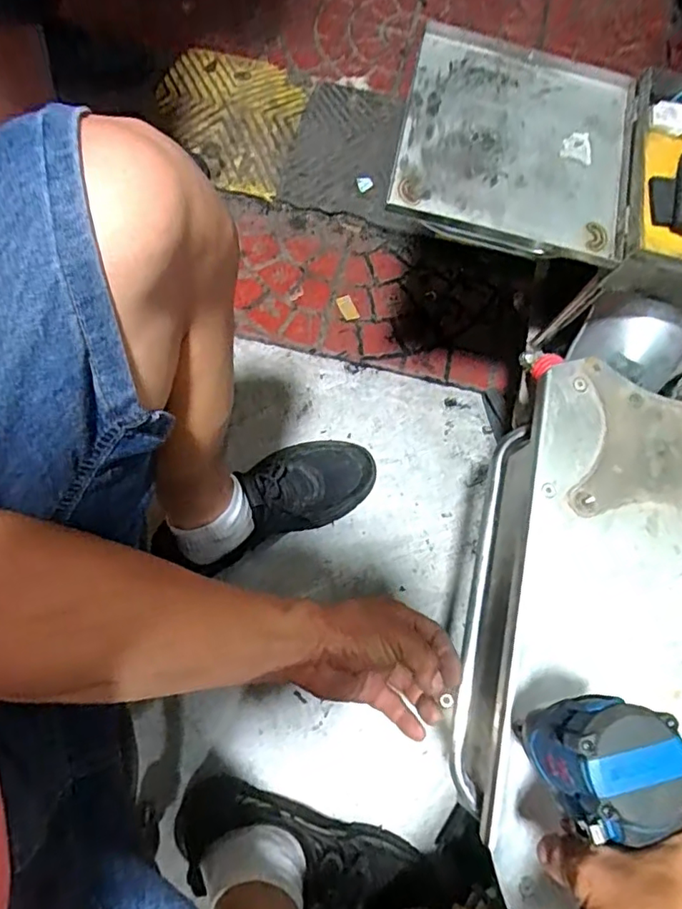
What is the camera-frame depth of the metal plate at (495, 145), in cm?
48.0
